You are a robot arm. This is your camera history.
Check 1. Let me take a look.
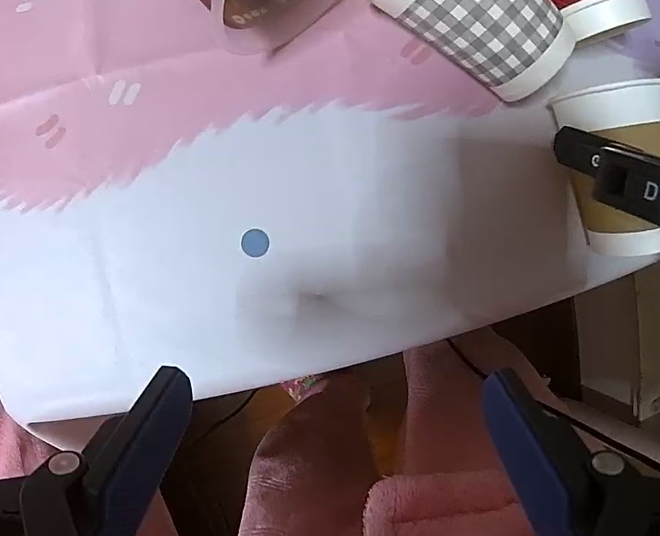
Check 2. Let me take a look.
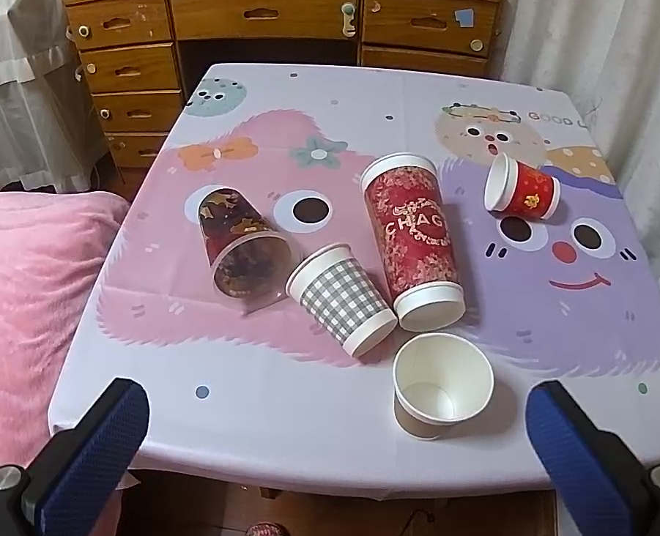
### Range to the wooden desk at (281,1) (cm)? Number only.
101.5

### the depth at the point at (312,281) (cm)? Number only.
41.5

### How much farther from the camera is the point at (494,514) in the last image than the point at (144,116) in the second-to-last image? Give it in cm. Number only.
72.5

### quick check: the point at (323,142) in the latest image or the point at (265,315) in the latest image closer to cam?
point at (265,315) in the latest image

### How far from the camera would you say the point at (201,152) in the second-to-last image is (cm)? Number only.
20.9

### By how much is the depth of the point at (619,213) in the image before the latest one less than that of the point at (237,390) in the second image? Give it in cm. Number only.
22.0

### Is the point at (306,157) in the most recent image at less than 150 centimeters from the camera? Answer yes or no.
Yes.

